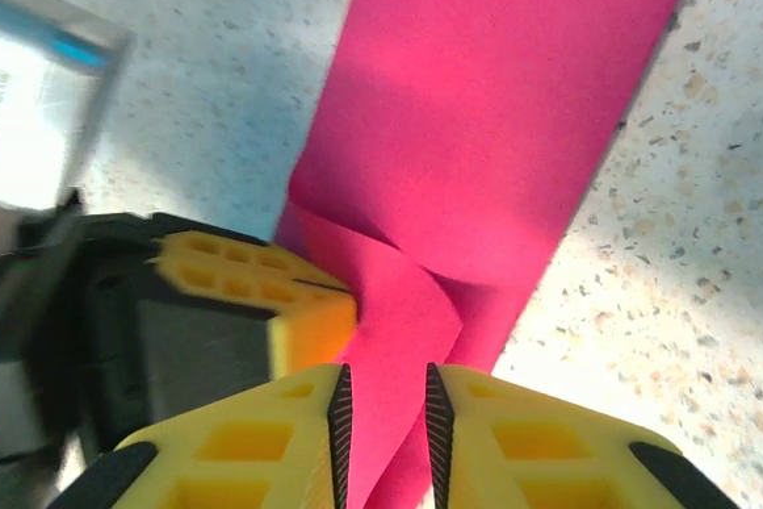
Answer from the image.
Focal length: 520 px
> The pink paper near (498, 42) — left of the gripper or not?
no
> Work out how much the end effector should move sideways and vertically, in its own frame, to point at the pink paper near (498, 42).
Go 3.0 cm to the right and 4.8 cm up.
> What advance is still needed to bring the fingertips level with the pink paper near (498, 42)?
Estimated 7.7 cm.
